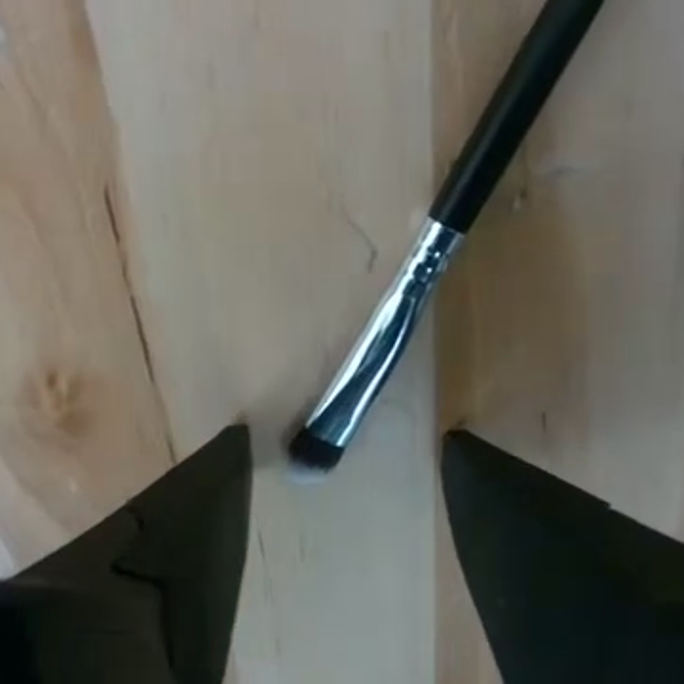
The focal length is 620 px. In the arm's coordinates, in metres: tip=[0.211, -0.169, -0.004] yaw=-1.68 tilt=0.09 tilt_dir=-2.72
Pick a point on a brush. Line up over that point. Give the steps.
Brush: at (318, 445)
Where the gripper would land: (349, 455)
Gap right in the picture ≈ -0.006 m
Gap up in the picture ≈ 0.004 m
Picture right, in the arm's axes = (cos(yaw), sin(yaw)) = (cos(-1.68), sin(-1.68)) = (-0.109, -0.994)
Picture up, in the arm's axes = (-sin(yaw), cos(yaw)) = (0.994, -0.109)
Move = gap right · picture right + gap up · picture up = -0.006 · (-0.109, -0.994) + 0.004 · (0.994, -0.109) = (0.005, 0.006) m
Goal = tip + move = (0.211, -0.169) + (0.005, 0.006) = (0.216, -0.163) m
Length of the move = √(0.005² + 0.006²) = 0.008 m
Already lined up (within 0.02 m)? 0.008 < 0.02, so yes
